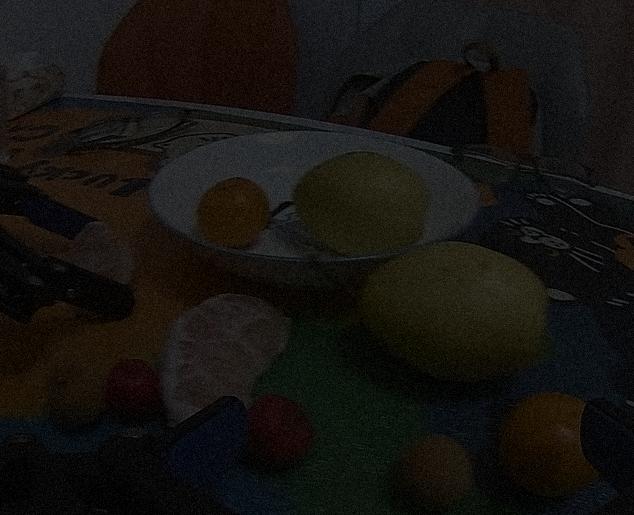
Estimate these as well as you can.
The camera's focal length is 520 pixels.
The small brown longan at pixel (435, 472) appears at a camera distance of 0.158 meters.
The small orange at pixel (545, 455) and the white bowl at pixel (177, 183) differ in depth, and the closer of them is the small orange.
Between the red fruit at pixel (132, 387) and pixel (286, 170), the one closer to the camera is the red fruit at pixel (132, 387).
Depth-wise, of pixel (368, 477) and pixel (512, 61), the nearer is pixel (368, 477).
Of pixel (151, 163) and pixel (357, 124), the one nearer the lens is pixel (151, 163).
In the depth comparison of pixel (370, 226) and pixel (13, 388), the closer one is pixel (13, 388).
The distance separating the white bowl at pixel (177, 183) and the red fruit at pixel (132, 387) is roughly 0.173 meters.
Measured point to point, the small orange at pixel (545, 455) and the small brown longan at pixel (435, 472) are 0.038 meters apart.
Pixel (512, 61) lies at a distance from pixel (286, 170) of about 0.613 meters.
